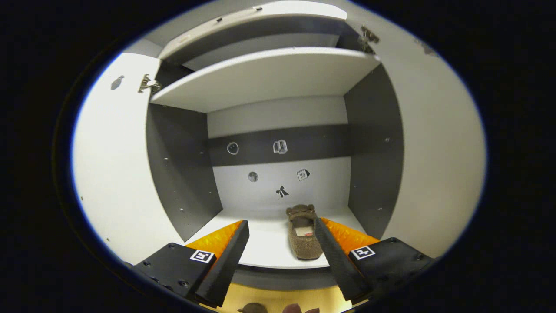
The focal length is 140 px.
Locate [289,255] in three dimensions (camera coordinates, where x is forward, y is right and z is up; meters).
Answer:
(0.257, 0.026, -0.256)

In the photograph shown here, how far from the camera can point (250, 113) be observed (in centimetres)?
45.7

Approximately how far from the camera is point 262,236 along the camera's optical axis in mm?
347

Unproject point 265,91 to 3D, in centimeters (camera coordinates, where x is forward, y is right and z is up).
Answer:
(34.2, -3.8, 21.4)

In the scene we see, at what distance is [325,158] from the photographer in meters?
0.450

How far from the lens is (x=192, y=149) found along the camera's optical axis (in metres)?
0.390

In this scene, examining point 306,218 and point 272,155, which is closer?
point 306,218

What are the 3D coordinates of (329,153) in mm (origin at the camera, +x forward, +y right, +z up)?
(445, 168, 23)

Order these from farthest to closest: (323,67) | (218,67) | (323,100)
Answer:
(323,100) > (323,67) > (218,67)

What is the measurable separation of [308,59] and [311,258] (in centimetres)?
43.8

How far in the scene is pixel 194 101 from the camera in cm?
30.0

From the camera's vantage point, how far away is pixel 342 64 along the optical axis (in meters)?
0.187

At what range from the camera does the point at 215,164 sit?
0.500 meters

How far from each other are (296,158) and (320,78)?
294 mm

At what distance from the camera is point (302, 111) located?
1.431 ft

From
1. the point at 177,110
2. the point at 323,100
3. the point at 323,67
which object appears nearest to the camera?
the point at 323,67

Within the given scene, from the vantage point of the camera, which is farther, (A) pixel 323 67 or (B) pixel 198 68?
(B) pixel 198 68

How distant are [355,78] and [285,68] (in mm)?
178

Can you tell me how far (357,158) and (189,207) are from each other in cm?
53.3

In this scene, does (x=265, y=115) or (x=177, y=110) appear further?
(x=265, y=115)

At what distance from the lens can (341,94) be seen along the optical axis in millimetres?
380

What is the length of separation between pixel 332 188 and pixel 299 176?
0.419 feet

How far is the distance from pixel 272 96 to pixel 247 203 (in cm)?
44.5
